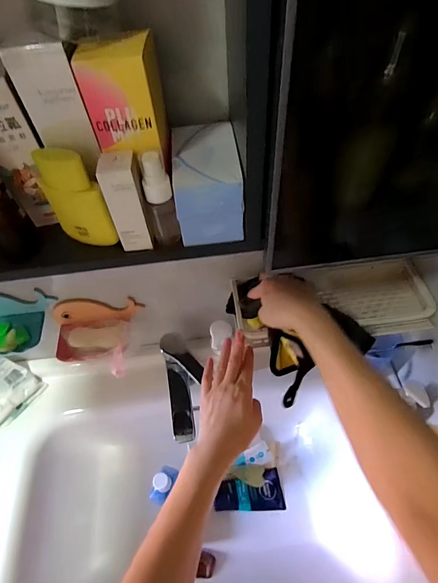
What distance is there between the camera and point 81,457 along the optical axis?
690 millimetres

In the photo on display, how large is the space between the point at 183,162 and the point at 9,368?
59.3 centimetres

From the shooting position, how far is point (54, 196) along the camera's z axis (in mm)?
329

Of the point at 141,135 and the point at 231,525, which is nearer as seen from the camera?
the point at 141,135

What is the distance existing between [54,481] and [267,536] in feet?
1.35

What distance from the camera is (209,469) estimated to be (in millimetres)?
384

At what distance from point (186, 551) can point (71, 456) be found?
436 millimetres

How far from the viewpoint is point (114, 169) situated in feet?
0.96

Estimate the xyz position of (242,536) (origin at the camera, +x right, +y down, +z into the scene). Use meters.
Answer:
(0.042, 0.459, 0.638)

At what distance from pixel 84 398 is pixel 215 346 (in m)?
0.35

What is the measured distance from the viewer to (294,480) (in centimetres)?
68.7

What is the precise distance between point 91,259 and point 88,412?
1.530ft

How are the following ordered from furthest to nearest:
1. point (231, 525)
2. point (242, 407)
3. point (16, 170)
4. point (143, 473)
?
1. point (143, 473)
2. point (231, 525)
3. point (242, 407)
4. point (16, 170)

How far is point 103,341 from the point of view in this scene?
598mm

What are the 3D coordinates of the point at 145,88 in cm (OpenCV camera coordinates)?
(-5.6, -15.2, 26.9)

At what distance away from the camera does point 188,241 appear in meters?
0.35

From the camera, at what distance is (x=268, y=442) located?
2.400ft

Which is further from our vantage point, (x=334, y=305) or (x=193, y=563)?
(x=334, y=305)

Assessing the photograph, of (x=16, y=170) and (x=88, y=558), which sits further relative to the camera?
(x=88, y=558)

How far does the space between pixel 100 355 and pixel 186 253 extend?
30.0cm

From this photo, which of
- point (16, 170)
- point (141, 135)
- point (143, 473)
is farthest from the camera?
point (143, 473)

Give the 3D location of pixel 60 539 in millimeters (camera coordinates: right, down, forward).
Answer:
(-283, 445, 602)

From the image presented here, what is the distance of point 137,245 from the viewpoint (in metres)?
0.35
